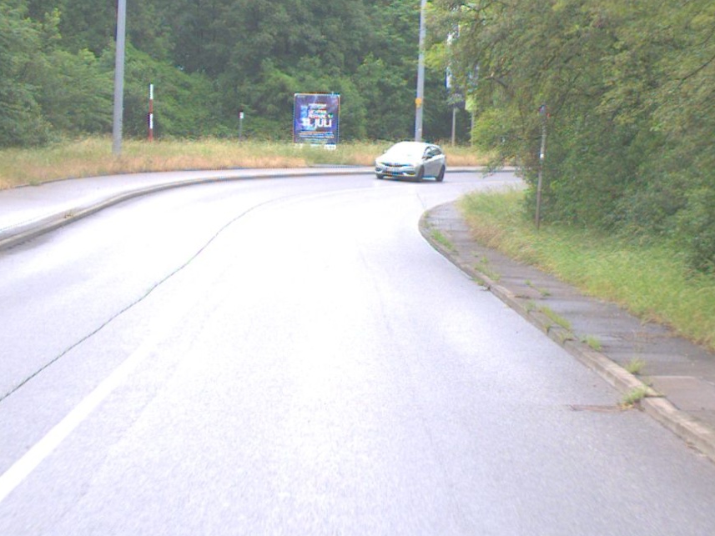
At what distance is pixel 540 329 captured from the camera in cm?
3038

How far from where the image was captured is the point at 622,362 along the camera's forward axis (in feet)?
80.3

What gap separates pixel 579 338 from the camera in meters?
28.5

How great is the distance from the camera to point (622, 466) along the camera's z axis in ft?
54.6

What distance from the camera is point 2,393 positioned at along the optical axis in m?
20.3

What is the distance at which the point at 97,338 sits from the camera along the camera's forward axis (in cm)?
2666

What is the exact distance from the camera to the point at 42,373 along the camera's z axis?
22100mm

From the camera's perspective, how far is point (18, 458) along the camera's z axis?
51.9ft
